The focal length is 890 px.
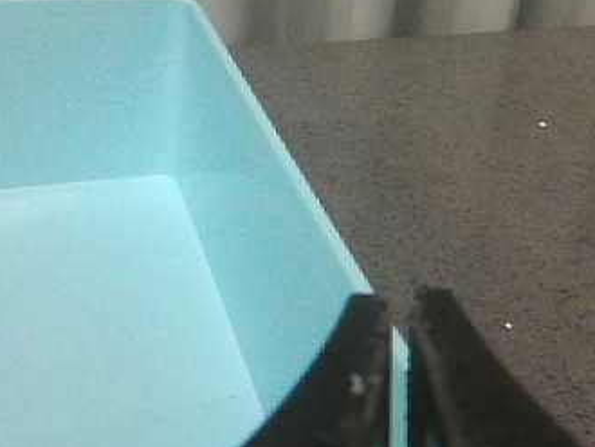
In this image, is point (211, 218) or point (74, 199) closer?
point (211, 218)

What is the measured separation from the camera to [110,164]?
1.489 ft

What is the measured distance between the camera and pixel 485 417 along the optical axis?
0.263 feet

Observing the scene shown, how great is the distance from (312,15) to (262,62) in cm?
8.7

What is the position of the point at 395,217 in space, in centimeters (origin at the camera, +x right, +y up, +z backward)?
(5.3, 0.3, -48.4)

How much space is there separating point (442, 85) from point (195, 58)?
27.9 cm

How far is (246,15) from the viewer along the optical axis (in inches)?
25.79

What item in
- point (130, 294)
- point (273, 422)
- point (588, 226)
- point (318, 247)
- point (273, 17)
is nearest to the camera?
point (273, 422)

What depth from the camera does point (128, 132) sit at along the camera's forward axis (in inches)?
17.54

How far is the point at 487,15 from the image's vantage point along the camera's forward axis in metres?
0.729

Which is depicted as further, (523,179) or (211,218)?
(523,179)

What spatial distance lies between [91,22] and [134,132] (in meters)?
0.060

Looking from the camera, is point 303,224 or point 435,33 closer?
point 303,224

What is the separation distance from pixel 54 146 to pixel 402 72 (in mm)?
289

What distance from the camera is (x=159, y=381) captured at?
35.3cm

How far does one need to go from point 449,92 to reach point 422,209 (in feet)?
0.540

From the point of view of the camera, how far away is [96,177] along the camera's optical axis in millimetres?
456

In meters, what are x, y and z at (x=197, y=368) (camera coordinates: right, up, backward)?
(-0.038, -0.056, -0.359)

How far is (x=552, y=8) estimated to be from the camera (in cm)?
78.8

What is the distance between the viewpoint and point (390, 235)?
468mm

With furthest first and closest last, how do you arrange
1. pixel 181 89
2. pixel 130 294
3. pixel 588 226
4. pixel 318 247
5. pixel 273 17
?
pixel 273 17, pixel 588 226, pixel 181 89, pixel 130 294, pixel 318 247

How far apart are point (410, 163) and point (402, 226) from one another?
7.0cm

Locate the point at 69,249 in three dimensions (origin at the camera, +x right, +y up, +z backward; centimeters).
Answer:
(-10.0, -1.1, -41.3)
